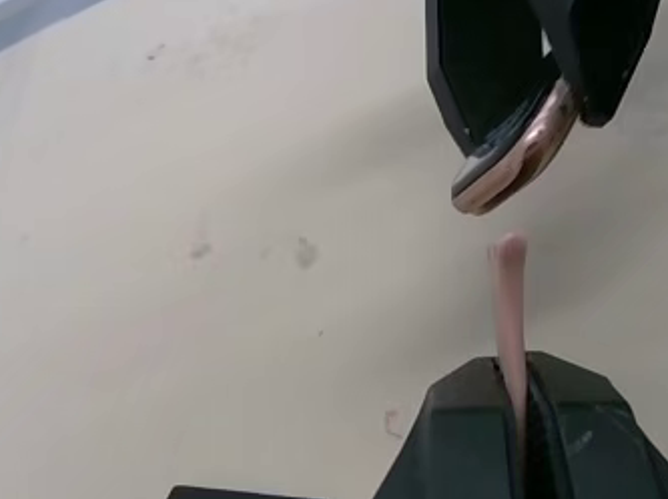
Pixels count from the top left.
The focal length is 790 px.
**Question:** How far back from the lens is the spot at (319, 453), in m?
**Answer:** 0.233 m from the camera.

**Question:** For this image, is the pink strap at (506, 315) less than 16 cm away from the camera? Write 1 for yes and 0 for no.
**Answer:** 1

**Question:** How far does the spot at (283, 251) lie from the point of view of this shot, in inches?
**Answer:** Depth: 12.3 in.

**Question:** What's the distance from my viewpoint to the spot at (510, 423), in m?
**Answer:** That's 0.074 m.

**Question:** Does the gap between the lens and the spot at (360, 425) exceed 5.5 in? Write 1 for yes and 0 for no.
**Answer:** 1

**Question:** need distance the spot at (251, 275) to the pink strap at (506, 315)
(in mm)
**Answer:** It's about 224 mm.

